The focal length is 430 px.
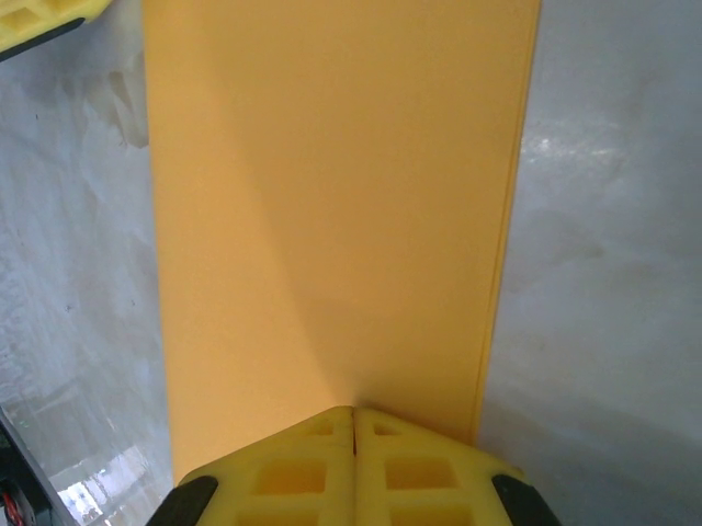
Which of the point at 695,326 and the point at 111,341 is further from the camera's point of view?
the point at 111,341

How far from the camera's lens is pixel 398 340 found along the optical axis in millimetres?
81

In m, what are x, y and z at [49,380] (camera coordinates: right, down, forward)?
(-0.174, 0.065, 0.246)

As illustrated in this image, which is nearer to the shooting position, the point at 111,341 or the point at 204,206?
the point at 204,206

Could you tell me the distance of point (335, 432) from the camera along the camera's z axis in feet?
0.257

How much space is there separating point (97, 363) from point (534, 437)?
18.7 cm

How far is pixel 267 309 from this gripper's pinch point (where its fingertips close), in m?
0.034

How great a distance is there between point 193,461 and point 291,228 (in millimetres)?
104

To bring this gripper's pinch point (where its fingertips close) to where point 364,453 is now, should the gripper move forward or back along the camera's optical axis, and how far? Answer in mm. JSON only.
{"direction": "back", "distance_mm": 23}

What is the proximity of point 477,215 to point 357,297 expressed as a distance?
1.17 inches

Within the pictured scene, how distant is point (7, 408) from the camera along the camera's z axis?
1.126 ft

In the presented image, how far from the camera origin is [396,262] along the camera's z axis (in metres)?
0.077

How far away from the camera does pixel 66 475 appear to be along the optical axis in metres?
0.271

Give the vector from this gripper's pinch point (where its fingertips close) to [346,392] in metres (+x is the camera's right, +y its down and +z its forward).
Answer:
(-0.002, -0.008, 0.000)

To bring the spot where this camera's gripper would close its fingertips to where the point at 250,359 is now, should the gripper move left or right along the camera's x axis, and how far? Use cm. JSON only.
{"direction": "left", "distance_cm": 2.7}

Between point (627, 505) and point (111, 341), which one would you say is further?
point (111, 341)

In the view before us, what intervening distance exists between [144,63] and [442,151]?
9.2 cm

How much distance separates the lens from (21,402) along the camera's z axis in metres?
0.307

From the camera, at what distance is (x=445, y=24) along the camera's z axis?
0.206 feet

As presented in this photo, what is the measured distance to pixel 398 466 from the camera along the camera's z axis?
7.1 cm

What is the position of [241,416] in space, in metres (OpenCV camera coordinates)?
(-0.031, 0.042, 0.122)

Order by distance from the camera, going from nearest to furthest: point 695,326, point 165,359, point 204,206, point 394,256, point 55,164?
point 695,326, point 394,256, point 204,206, point 165,359, point 55,164

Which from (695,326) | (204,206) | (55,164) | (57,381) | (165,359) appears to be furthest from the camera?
(57,381)

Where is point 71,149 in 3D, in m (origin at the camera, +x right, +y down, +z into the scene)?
(-0.102, -0.043, 0.155)

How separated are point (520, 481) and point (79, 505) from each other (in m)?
0.305

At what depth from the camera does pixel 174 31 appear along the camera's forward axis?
0.103 metres
